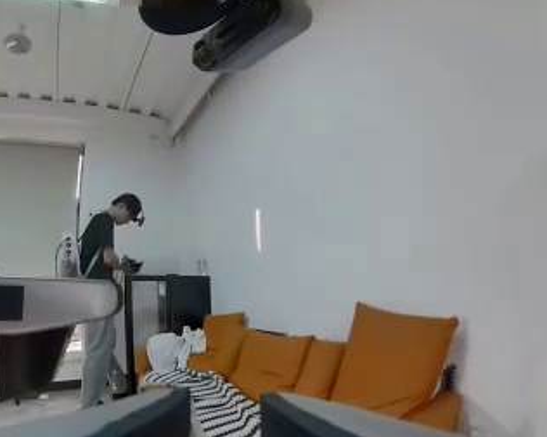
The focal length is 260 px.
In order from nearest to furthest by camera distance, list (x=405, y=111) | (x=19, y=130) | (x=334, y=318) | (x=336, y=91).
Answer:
(x=405, y=111) → (x=334, y=318) → (x=336, y=91) → (x=19, y=130)

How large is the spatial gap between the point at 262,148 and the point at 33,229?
98.51 inches

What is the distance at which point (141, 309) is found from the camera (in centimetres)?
180.5

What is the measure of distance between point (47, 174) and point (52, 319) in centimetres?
326.6

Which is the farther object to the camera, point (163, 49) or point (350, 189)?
point (163, 49)

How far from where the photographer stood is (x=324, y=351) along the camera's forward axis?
1.079 metres

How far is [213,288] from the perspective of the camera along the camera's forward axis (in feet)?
7.195

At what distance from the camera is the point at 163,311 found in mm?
1933

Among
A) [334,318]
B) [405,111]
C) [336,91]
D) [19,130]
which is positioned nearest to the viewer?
[405,111]

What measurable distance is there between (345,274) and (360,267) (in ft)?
0.301

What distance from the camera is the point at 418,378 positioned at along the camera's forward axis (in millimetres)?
736

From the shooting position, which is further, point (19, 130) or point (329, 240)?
point (19, 130)

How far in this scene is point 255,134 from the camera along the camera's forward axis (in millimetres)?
1950

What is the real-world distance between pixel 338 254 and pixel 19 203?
10.176ft

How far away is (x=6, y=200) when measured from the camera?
191.2 cm

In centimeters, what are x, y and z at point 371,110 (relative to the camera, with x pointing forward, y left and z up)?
(124.3, -47.3, 52.1)

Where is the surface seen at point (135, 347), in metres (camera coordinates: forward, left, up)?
(1.657, 1.052, -0.989)

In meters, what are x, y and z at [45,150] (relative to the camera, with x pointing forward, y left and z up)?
(2.300, 2.528, 0.914)

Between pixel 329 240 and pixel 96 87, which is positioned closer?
pixel 329 240

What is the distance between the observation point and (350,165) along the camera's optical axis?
131.0 centimetres

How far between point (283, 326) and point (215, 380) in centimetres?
52.8

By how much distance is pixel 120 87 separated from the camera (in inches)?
94.83

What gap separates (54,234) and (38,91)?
160.3 cm
